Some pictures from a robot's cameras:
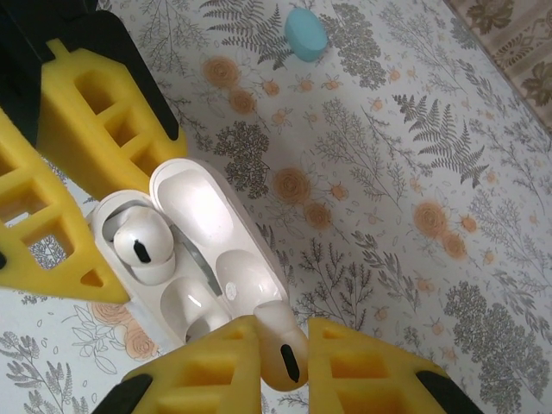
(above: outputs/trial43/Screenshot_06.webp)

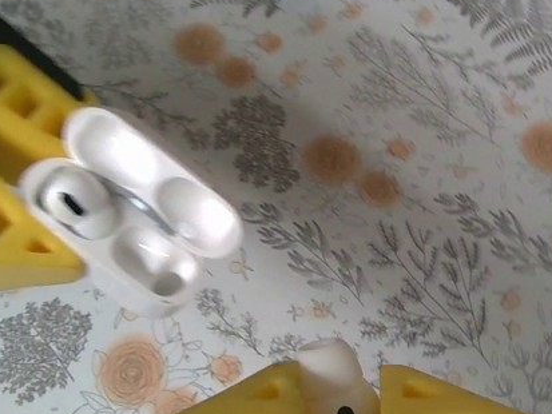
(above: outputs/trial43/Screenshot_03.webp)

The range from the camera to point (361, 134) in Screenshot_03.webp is 0.394 m.
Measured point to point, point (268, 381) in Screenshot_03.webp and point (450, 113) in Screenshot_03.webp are 0.360 m apart.
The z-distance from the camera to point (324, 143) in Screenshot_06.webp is 0.381 m.
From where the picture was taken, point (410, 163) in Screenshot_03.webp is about 0.384 m away.
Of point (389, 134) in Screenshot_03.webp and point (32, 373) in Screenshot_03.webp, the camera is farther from point (389, 134) in Screenshot_03.webp.
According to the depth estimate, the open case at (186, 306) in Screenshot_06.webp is 0.104 m from the camera.
